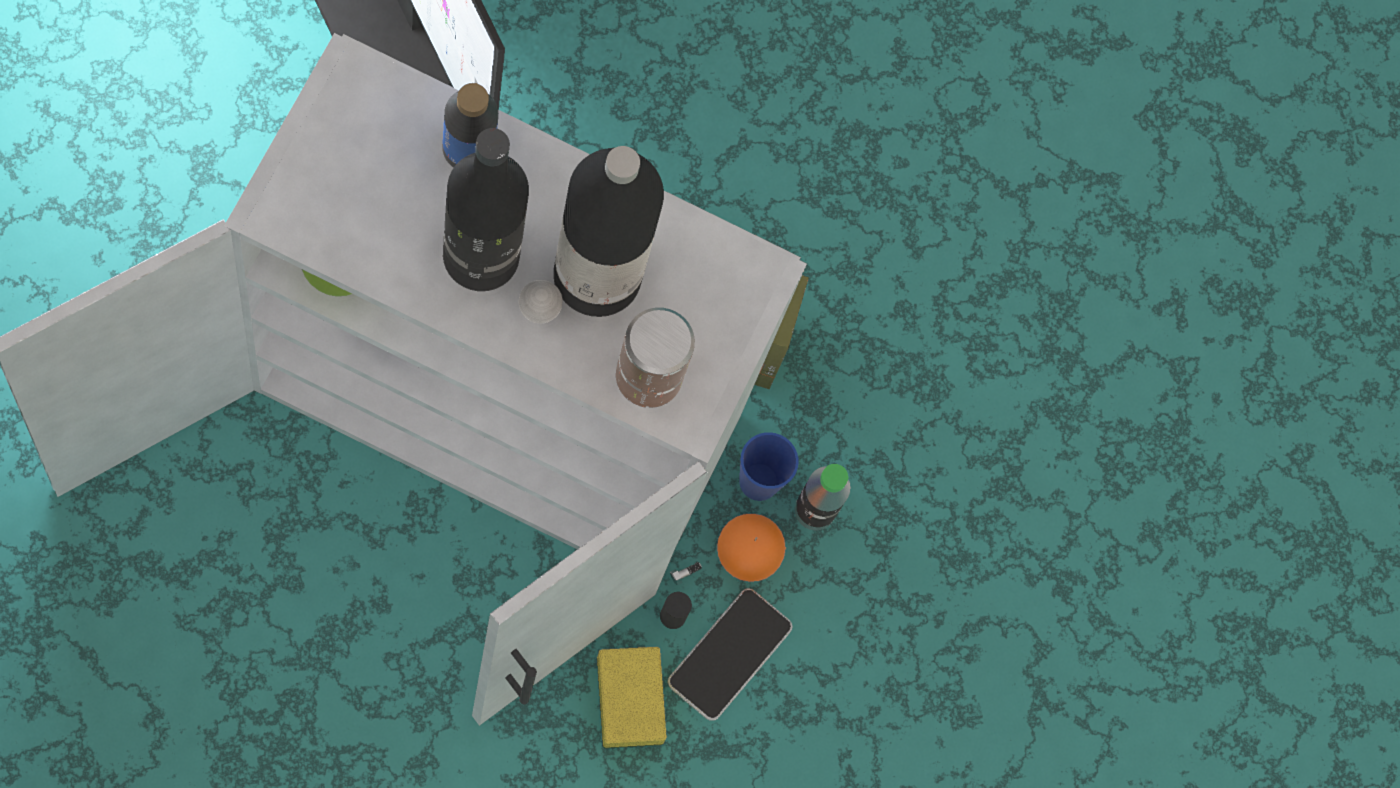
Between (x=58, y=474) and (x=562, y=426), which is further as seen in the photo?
(x=58, y=474)

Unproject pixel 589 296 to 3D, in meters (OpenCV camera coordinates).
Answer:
(-0.107, -0.094, 2.792)

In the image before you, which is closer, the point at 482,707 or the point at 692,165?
the point at 482,707

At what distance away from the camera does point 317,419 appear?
3.355m

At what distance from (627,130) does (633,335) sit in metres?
0.831

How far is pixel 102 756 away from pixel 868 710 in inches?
34.22

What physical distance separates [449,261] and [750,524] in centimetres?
64.9

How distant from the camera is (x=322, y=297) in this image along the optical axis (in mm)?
2964

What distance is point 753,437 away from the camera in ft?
10.868

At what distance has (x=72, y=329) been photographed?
2831 mm

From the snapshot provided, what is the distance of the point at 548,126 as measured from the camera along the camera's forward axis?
3496mm

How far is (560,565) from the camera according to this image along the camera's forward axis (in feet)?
9.098

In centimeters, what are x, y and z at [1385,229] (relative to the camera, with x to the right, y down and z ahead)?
(84.8, -20.4, 357.6)

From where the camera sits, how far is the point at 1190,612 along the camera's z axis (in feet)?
11.185

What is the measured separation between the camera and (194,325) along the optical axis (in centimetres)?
303.0

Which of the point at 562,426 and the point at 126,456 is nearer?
the point at 562,426

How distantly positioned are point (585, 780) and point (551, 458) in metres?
0.419
